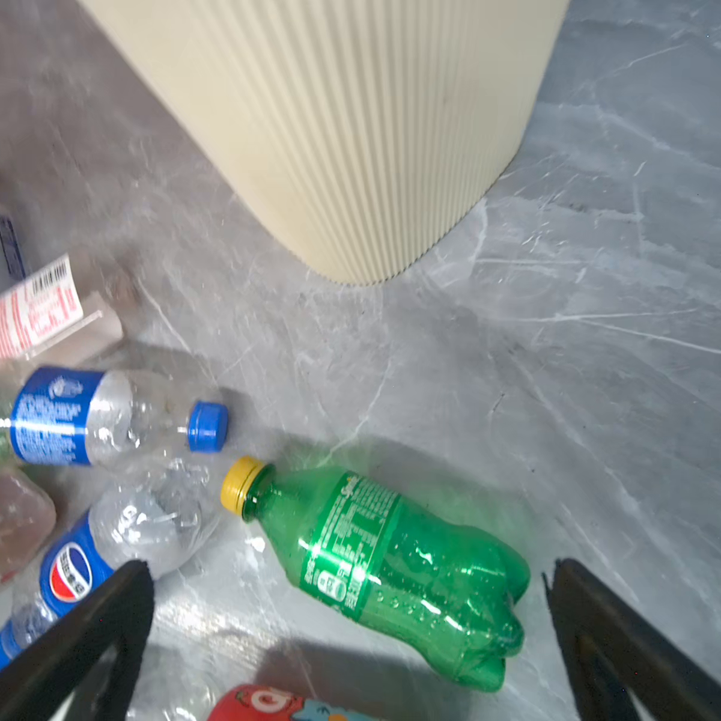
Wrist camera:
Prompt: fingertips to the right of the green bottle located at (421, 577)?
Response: No

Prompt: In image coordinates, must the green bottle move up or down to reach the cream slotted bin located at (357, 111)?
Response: Up

